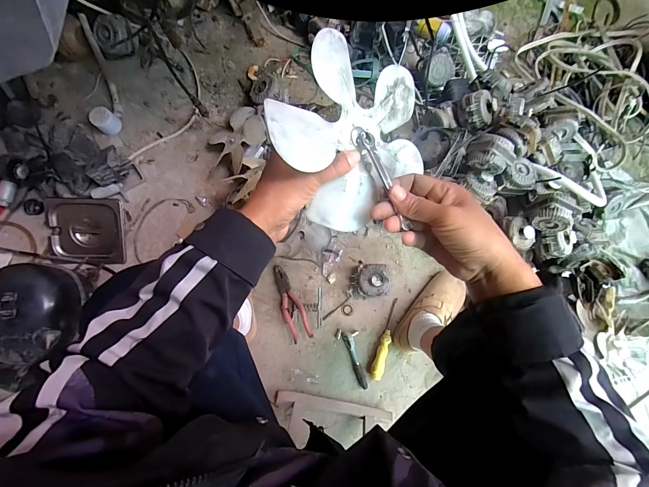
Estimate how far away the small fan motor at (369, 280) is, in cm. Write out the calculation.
Edges: (349, 280), (390, 280)
Physical span across the line of sight ≈ 10.5 cm
Apparent span = 390 - 349 = 41 px
Focal length ≈ 300 px
Depth = focal length * physical span / apparent span = 300 * 10.5 / 41 = 76.8 cm
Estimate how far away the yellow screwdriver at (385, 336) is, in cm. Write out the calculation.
Edges: (395, 298), (374, 380)
Physical span across the line of sight ≈ 21.8 cm
Apparent span = sqrt((395 - 374)^2 + (380 - 298)^2) = 85 px
Depth = focal length * physical span / apparent span = 300 * 21.8 / 85 = 76.9 cm
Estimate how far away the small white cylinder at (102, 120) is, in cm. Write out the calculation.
Edges: (90, 110), (119, 131)
Physical span across the line of sight ≈ 9.0 cm
Apparent span = sqrt((119 - 90)^2 + (131 - 110)^2) = 36 px
Depth = focal length * physical span / apparent span = 300 * 9.0 / 36 = 75.0 cm
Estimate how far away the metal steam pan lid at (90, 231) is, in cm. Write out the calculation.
Edges: (46, 222), (123, 222)
Physical span across the line of sight ≈ 18.6 cm
Apparent span = 123 - 46 = 77 px
Depth = focal length * physical span / apparent span = 300 * 18.6 / 77 = 72.5 cm
